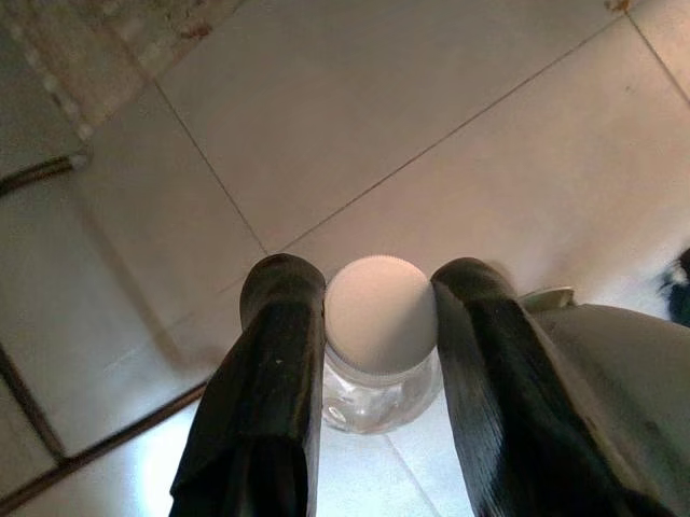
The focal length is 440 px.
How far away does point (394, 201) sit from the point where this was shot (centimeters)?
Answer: Approx. 61.0 centimeters.
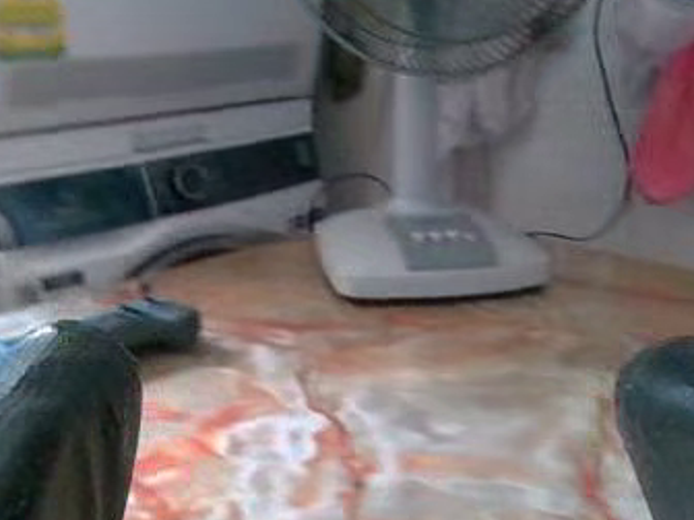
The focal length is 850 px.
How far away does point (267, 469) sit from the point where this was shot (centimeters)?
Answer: Approx. 54.4 centimeters.
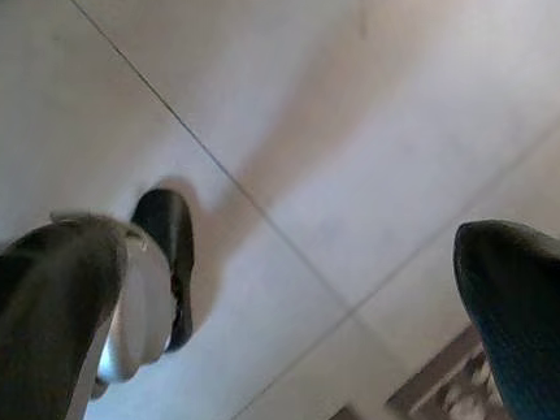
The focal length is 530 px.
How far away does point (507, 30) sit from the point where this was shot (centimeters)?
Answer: Approx. 61.0 centimeters.
